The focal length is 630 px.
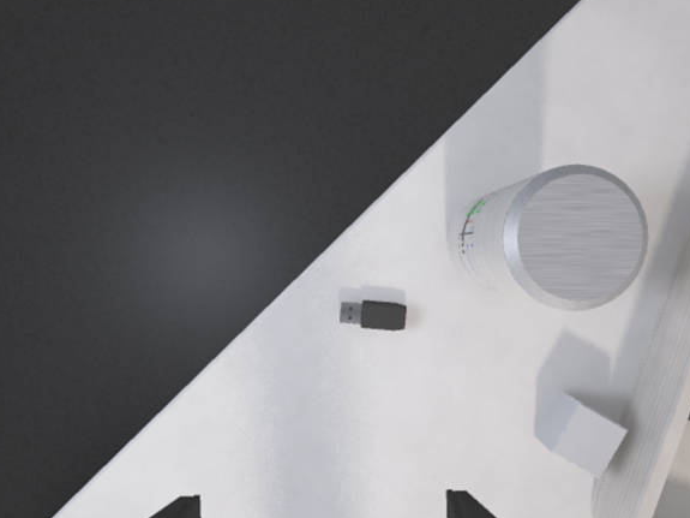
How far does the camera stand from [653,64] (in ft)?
1.157

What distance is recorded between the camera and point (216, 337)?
1.079 meters

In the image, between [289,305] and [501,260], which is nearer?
[501,260]

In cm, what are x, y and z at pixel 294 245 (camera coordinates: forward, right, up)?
(107.7, -8.6, 2.2)

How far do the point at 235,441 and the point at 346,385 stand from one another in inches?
2.79

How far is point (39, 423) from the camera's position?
1082 mm

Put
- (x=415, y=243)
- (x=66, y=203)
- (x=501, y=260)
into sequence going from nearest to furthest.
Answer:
(x=501, y=260), (x=415, y=243), (x=66, y=203)

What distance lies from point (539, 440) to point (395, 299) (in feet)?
0.370

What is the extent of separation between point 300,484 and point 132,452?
0.320 ft

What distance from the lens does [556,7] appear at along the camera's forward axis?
1070mm

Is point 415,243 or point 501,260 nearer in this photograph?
point 501,260

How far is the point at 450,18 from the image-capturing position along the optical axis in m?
1.071

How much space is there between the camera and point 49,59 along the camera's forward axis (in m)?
1.075

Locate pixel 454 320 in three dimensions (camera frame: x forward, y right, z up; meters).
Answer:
(0.355, 0.062, -0.035)

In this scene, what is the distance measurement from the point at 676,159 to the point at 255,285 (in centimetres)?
80.8

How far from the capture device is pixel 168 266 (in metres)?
1.078

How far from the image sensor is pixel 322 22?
42.20 inches

